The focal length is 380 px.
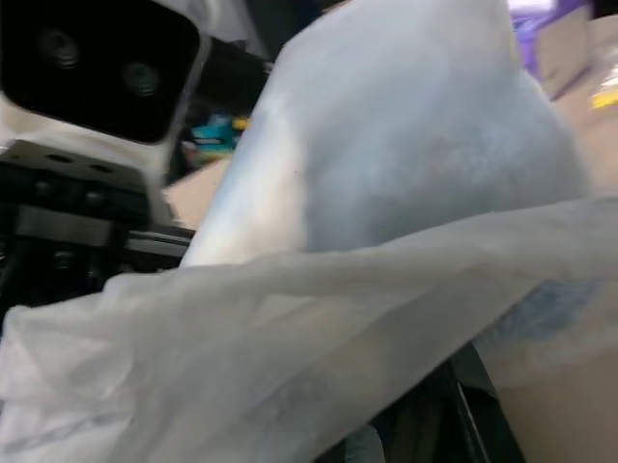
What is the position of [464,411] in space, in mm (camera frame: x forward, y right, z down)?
(59, 25, 28)

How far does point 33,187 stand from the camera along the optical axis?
0.314ft

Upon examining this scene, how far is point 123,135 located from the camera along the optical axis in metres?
0.106

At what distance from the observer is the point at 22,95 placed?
9.3 centimetres

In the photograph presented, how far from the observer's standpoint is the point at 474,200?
0.076 metres

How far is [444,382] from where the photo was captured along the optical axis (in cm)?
6.2

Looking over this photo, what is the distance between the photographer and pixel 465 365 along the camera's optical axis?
0.064 metres

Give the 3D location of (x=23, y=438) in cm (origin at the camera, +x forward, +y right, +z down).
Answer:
(6.2, -4.6, 3.4)

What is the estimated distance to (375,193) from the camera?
0.076m

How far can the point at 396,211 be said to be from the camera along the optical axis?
7.4cm

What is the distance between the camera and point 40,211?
94mm
